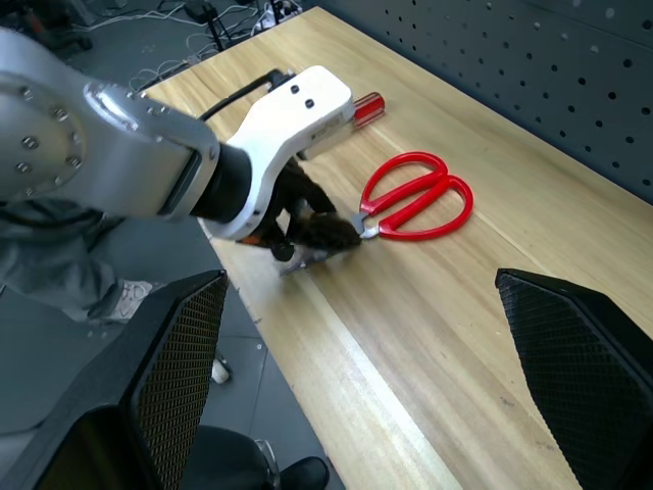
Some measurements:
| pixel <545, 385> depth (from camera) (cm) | 8.2 |
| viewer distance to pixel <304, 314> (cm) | 30.0 |
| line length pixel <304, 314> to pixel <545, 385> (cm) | 22.7 |
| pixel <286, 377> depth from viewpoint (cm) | 27.6 |
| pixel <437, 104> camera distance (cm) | 39.4 |
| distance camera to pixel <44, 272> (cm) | 100.6 |
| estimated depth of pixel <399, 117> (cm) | 39.4 |
